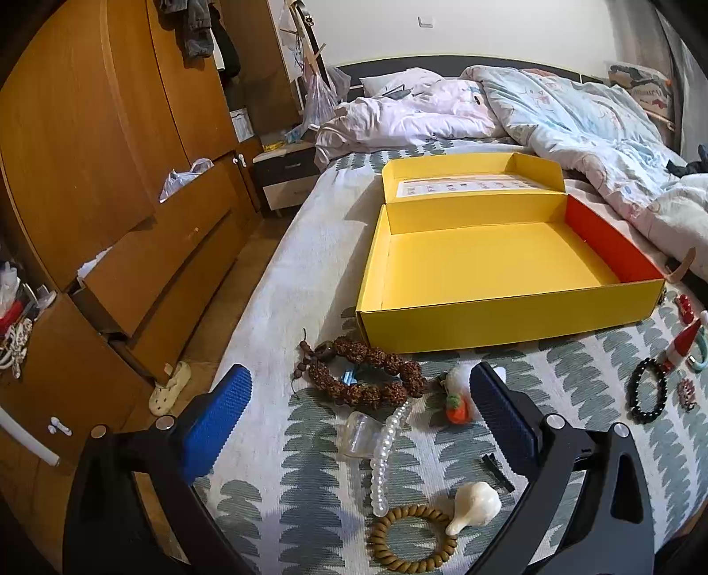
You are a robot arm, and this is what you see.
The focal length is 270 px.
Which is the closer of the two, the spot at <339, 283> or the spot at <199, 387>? The spot at <339, 283>.
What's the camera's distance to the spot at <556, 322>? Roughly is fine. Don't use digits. Nineteen centimetres.
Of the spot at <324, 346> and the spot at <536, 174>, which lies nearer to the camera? The spot at <324, 346>.
